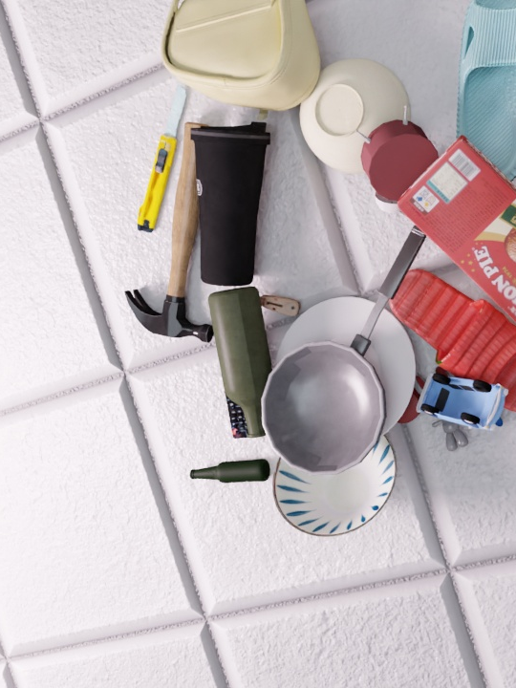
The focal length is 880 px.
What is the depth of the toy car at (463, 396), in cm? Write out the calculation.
Opposite edges: (422, 392), (503, 410)
True size across the view ≈ 10.4 cm
Size in the image = √((503 - 422)² + (410 - 392)²) = 83 px
Depth = focal length · true size / size in the image = 880 · 10.4 / 83 = 110.3 cm
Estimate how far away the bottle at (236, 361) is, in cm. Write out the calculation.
Opposite edges: (231, 289), (259, 437)
True size across the view ≈ 20.8 cm
Size in the image = √((259 - 231)² + (437 - 289)²) = 151 px
Depth = focal length · true size / size in the image = 880 · 20.8 / 151 = 121.2 cm
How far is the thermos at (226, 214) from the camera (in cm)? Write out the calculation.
Opposite edges: (230, 126), (240, 286)
True size across the view ≈ 21.9 cm
Size in the image = √((240 - 230)² + (286 - 126)²) = 160 px
Depth = focal length · true size / size in the image = 880 · 21.9 / 160 = 120.5 cm
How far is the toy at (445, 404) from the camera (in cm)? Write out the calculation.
Opposite edges: (448, 373), (448, 450)
True size across the view ≈ 10.3 cm
Size in the image = 450 - 373 = 77 px
Depth = focal length · true size / size in the image = 880 · 10.3 / 77 = 117.7 cm
